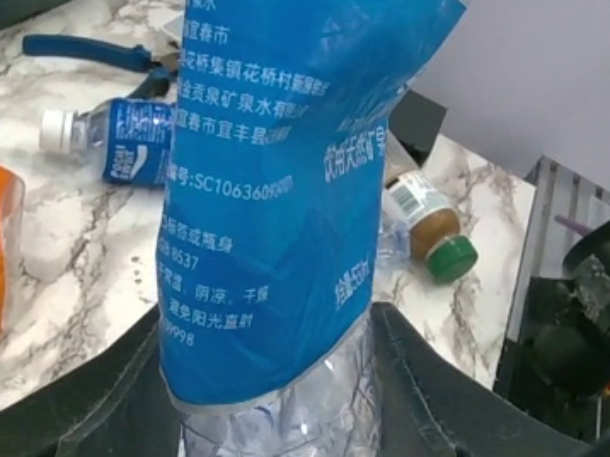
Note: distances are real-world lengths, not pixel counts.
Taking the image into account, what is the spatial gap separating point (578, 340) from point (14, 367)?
0.38 metres

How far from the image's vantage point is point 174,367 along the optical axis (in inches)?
4.31

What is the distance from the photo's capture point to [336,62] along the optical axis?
3.56 inches

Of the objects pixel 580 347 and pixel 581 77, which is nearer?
pixel 580 347

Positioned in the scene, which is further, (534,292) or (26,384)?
(534,292)

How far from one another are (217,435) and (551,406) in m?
0.44

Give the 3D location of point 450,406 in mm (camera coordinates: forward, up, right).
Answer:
(87, -23, 19)

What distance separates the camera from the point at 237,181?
9.5 cm

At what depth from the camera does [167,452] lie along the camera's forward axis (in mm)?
123

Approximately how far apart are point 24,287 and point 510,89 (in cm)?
53.9

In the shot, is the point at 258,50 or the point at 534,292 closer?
the point at 258,50

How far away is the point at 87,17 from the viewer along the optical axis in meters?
0.66

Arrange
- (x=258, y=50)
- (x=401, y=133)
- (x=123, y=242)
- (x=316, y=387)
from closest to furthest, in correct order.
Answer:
1. (x=258, y=50)
2. (x=316, y=387)
3. (x=123, y=242)
4. (x=401, y=133)

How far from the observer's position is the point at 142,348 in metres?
0.11

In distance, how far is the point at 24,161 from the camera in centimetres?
49.6

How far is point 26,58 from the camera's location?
1.905 ft

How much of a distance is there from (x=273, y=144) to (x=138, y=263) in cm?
39.1

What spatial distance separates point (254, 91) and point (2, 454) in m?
0.05

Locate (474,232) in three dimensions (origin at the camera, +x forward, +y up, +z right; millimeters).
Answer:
(633, -4, 161)

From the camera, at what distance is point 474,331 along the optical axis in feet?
1.76

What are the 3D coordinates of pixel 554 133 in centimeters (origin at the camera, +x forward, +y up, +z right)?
(73.8, 10.5, 27.7)

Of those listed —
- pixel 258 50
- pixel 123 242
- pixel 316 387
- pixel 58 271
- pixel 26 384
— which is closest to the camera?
pixel 258 50

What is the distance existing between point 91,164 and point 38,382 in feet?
0.63
